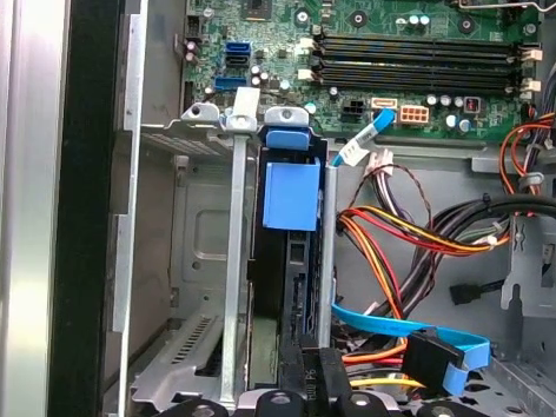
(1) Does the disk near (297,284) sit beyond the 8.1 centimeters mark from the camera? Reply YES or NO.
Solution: YES.
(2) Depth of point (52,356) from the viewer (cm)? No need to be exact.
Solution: 17
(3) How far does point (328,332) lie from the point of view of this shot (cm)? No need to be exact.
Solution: 20
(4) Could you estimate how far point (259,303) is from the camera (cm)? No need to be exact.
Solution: 19
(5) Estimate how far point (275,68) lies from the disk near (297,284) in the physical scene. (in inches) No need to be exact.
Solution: 7
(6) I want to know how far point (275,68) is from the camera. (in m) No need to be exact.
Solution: 0.32
